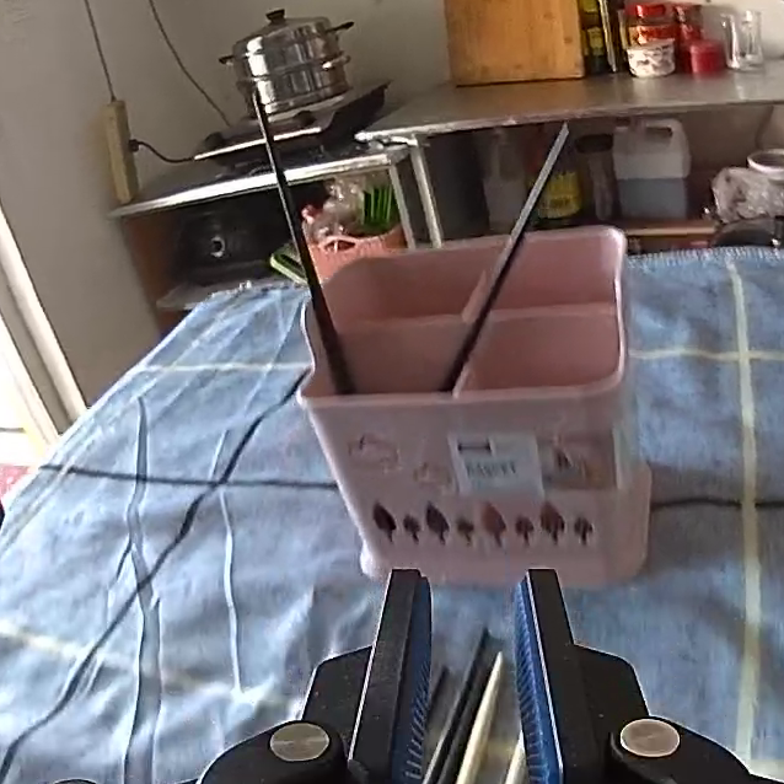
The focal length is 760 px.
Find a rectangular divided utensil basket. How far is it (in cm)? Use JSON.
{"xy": [487, 481], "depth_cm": 33.6}
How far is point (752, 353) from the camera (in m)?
0.489
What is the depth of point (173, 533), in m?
0.448
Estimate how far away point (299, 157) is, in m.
1.405
